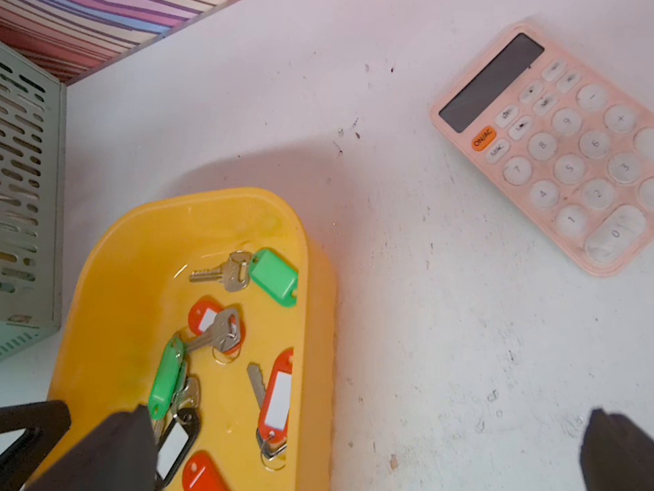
Which side of the image is free of the yellow box at (134, 297), right or left? Format: JSON
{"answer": "right"}
Starting your eye at the red-tagged key at (201, 479) in the image and moving it to the pink calculator, does your gaze move right or left? Format: JSON
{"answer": "right"}
A pointer held at the red-tagged key at (201, 479) should indicate the pink calculator. Which way in the image does it aim horizontally, right or left? Format: JSON
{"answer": "right"}
With y measured downward from the top of the image, whose center has the lower y number, the red-tagged key at (201, 479) or the pink calculator? Format: JSON
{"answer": "the pink calculator"}
Compared with panning left, does panning the camera right carry more or less chance of the yellow box at (134, 297) blocking the middle of the view? Format: JSON
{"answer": "less"}
Treating the image as a 2D array with row 0 at the bottom, is the pink calculator in a lower-numbered row than the red-tagged key at (201, 479)? Format: JSON
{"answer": "no"}
